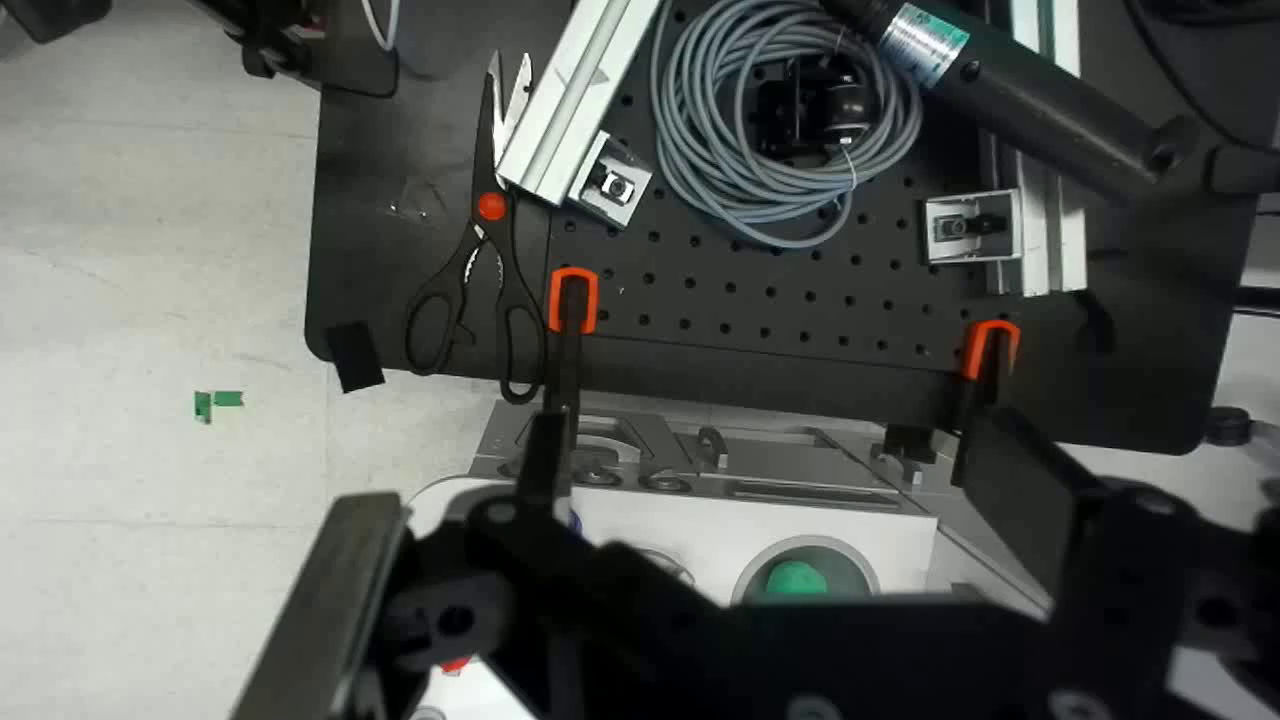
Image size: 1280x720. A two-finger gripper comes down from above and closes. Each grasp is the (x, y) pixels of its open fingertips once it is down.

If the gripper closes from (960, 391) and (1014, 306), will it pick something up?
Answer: No

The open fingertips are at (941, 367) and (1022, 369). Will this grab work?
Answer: Yes

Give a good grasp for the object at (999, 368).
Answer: [[939, 344], [1033, 354]]

